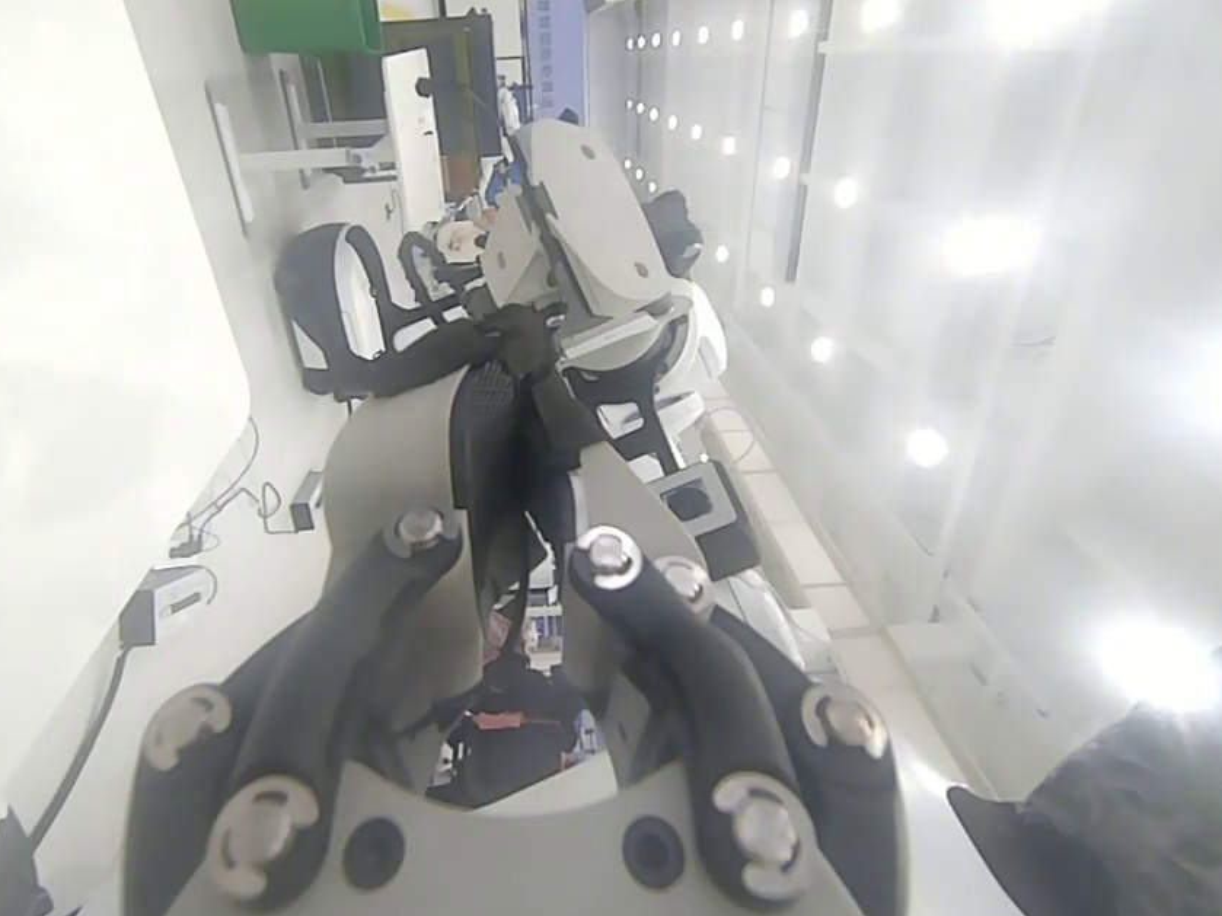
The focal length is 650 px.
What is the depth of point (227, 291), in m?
2.146
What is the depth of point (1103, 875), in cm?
40.2
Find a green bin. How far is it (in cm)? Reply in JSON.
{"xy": [292, 18], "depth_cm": 228.4}
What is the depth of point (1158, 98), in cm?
341.0
